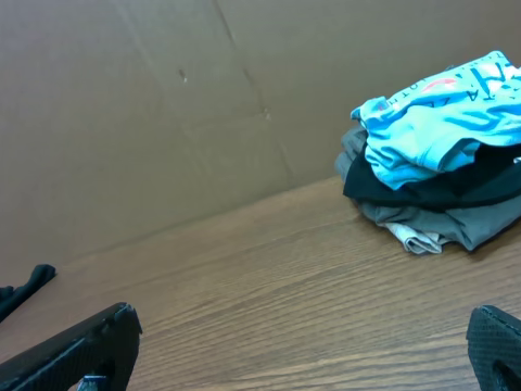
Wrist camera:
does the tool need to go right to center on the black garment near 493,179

Yep

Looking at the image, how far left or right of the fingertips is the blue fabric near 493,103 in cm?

18.8 cm right

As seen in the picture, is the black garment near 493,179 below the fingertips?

Nope

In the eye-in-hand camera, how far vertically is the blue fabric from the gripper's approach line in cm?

0.8 cm up

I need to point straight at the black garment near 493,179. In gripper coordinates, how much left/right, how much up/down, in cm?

18.7 cm right, 6.0 cm down

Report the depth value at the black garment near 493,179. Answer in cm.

34.7 cm

